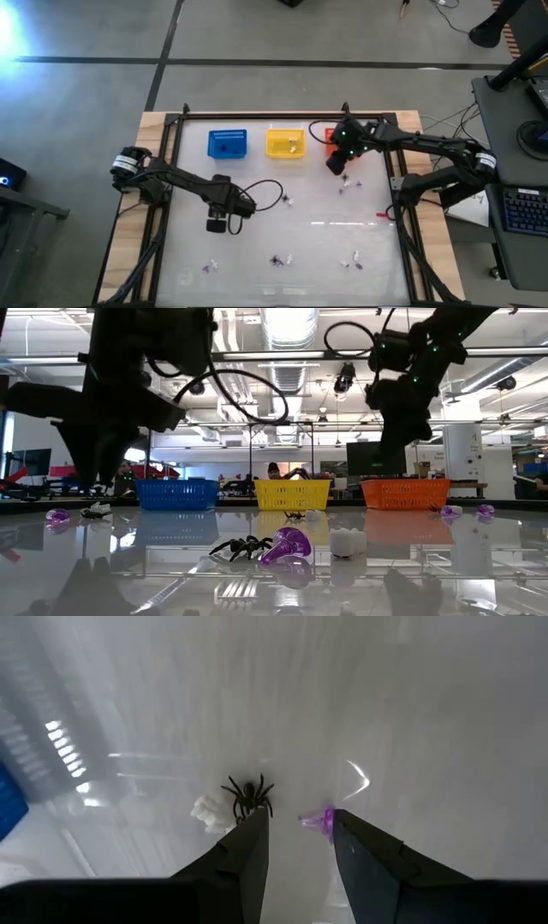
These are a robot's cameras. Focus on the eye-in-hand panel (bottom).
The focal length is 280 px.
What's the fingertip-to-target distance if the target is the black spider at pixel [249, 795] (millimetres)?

56 millimetres.

